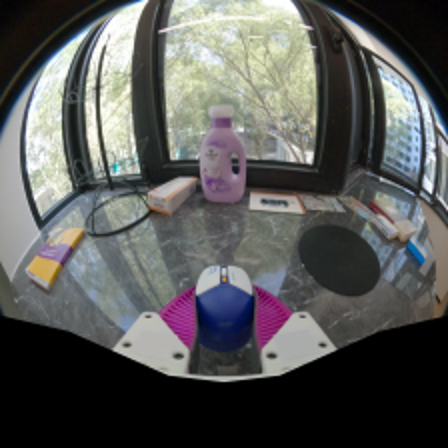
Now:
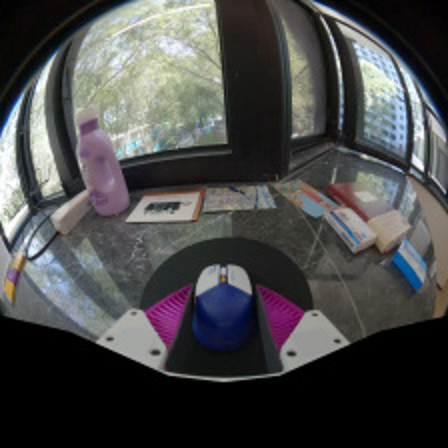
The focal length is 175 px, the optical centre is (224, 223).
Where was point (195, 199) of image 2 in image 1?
[295, 199]
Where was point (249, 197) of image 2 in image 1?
[328, 203]
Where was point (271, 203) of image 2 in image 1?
[342, 208]
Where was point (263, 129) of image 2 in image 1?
[338, 159]
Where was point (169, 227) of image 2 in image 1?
[289, 216]
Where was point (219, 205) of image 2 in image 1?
[313, 206]
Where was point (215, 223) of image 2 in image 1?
[318, 216]
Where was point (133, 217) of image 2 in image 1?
[253, 206]
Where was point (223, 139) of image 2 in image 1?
[310, 160]
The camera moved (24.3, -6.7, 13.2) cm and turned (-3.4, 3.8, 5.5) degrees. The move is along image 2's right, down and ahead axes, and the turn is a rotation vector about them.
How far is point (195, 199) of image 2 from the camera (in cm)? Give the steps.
Match in image 1: (295, 199)
Lens distortion: too large to triangulate
Depth by eye: about 38.5 cm
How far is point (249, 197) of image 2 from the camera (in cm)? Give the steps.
Match in image 1: (328, 203)
Lens distortion: too large to triangulate
Depth by eye: about 38.1 cm
